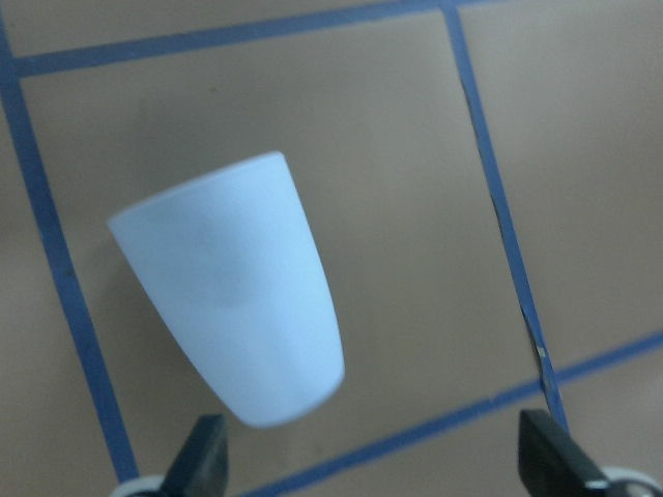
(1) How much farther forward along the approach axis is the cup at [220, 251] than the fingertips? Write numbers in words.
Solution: Thirty-six millimetres.
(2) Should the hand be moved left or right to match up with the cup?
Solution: Left.
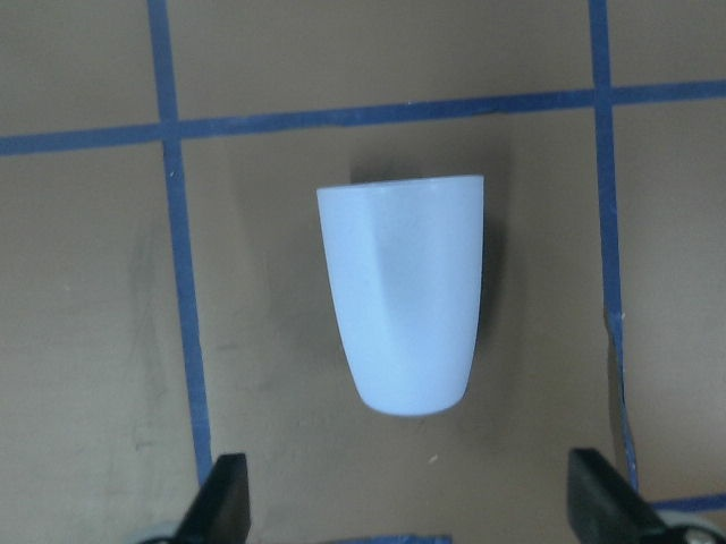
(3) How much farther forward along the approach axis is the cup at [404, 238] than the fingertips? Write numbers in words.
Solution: Seventy-two millimetres.
